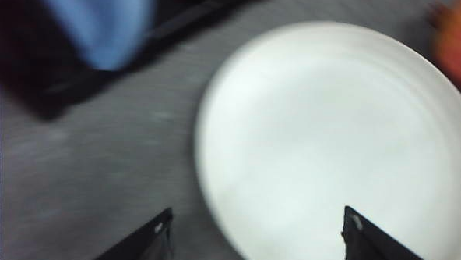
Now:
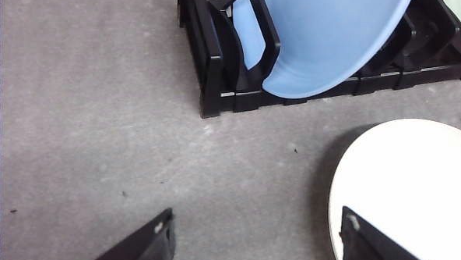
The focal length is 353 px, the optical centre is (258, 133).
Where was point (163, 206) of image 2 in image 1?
[21, 239]
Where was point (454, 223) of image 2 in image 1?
[350, 129]
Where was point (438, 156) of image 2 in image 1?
[318, 61]
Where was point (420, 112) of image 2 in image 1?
[293, 14]
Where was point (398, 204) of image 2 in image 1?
[284, 133]
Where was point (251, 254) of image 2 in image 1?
hidden
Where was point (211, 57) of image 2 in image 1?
out of view
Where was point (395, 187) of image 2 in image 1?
[278, 115]
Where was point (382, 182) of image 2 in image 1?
[262, 115]
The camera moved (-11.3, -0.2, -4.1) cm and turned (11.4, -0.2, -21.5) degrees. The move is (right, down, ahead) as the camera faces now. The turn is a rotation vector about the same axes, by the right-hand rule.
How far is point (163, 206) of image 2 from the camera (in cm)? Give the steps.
In image 1: (21, 239)
Lens distortion: small
Without the rotation = (21, 239) rotated by (-11.4, 0.2, 21.5) degrees = (-27, 216)
Shift in x = -27 - 163 = -190 px
Pixels from centre = -27 - 258 = -285 px
Depth = (focal length · move right - pixels from centre · move ahead) / shift = (353 · (-11.3) - (-285) · (-4.1)) / (-190) = (-3988.9 - 1168.5) / (-190) = -5157.4 / (-190) = 27.1 cm
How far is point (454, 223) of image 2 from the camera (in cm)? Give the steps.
In image 1: (350, 129)
Lens distortion: small
Without the rotation = (350, 129) rotated by (-11.4, 0.2, 21.5) degrees = (335, 234)
Shift in x = 335 - 454 = -119 px
Pixels from centre = 335 - 258 = 77 px
Depth = (focal length · move right - pixels from centre · move ahead) / shift = (353 · (-11.3) - 77 · (-4.1)) / (-119) = (-3988.9 - (-315.7)) / (-119) = -3673.2 / (-119) = 30.9 cm
